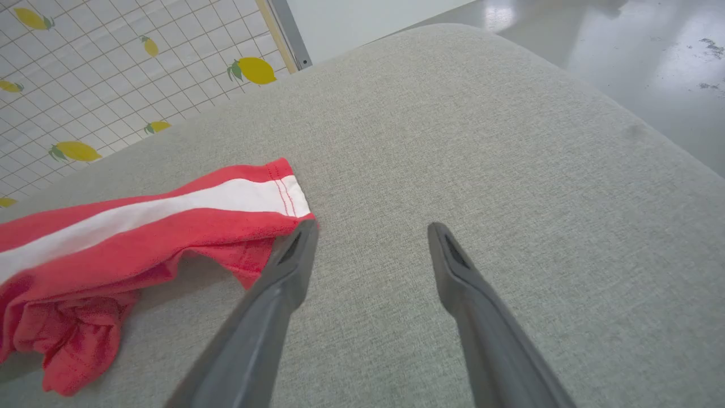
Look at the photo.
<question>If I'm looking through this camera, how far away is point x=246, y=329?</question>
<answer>Looks like 6.5 centimeters.</answer>
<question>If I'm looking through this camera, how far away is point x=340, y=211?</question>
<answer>Looks like 19.8 centimeters.</answer>
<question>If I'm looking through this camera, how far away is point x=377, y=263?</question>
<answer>Looks like 16.7 centimeters.</answer>
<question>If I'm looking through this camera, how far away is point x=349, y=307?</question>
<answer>Looks like 15.5 centimeters.</answer>
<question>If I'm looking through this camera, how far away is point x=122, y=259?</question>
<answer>Looks like 15.5 centimeters.</answer>
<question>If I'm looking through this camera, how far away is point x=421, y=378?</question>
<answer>Looks like 12.8 centimeters.</answer>
